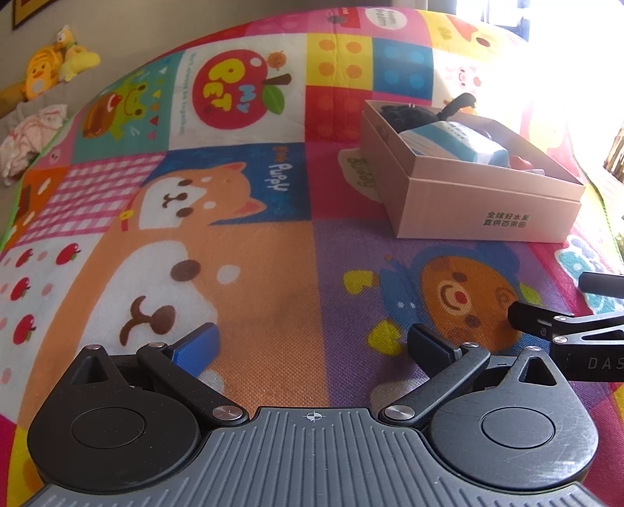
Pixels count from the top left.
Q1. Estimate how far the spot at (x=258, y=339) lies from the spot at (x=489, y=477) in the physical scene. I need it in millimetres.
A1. My estimate is 134 mm.

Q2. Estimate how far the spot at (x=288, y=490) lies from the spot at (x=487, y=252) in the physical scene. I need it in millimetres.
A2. My estimate is 231 mm.

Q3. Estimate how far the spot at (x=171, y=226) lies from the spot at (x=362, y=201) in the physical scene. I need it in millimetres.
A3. My estimate is 173 mm.

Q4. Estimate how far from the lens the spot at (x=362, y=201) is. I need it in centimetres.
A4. Estimated at 26.1 cm.

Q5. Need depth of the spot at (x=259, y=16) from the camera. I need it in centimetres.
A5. Depth: 86.8 cm.

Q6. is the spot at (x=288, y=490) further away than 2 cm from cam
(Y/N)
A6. Y.

